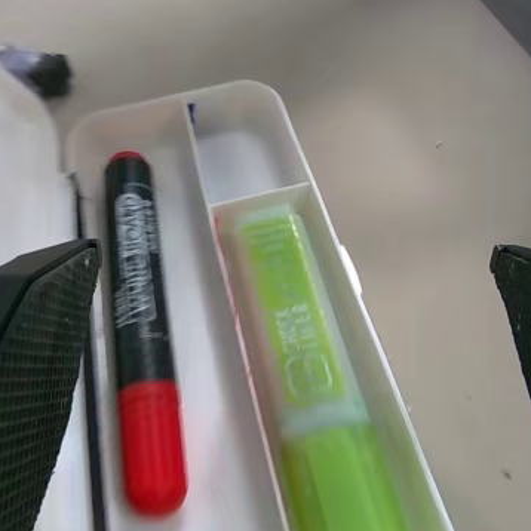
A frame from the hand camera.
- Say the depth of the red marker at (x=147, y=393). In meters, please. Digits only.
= 0.156
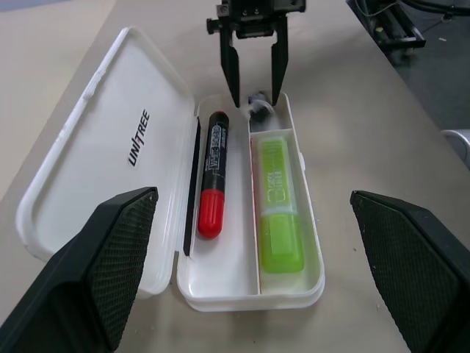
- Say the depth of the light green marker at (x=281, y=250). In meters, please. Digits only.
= 0.170
